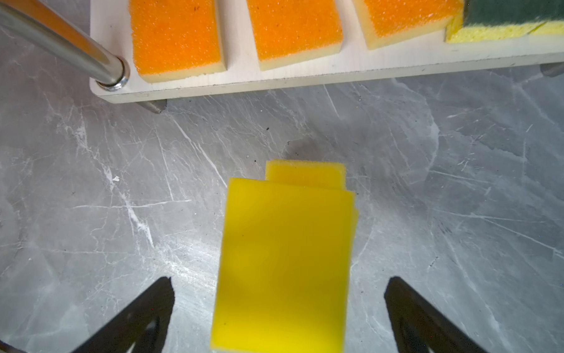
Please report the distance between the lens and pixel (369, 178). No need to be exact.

About 239 millimeters.

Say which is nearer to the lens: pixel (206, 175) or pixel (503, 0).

That's pixel (503, 0).

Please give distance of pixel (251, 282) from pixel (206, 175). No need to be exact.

Straight line: 158 millimeters.

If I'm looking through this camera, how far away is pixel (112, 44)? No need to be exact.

The camera is 188 millimeters from pixel (112, 44).

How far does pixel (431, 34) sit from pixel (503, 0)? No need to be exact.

I'd say 45 millimeters.

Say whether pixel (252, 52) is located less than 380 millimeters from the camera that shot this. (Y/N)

Y.

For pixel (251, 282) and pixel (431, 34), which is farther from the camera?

The farther one is pixel (431, 34).

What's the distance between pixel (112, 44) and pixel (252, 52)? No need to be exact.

I'd say 129 millimeters.

